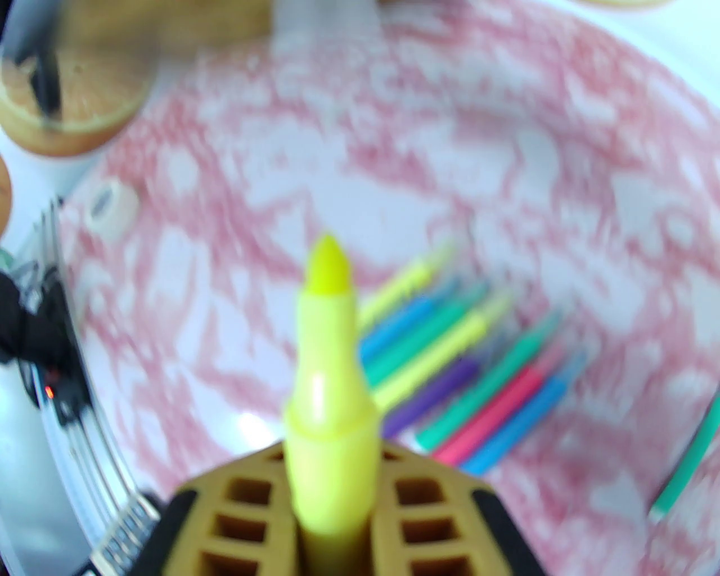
Question: Which is farther away in this picture, the bare-tipped yellow felt-tip pen at (329, 360) or the spot at (406, 407)?
Answer: It would be the spot at (406, 407).

Question: Which is farther away in this picture, the spot at (218, 91) or the spot at (226, 472)?
Answer: It would be the spot at (218, 91).

Question: Which is farther away in this picture, the spot at (125, 322) or the spot at (611, 146)?
Answer: It would be the spot at (125, 322).

Question: Which is farther away in this picture, the spot at (480, 125) or the spot at (146, 261)?
Answer: It would be the spot at (146, 261).

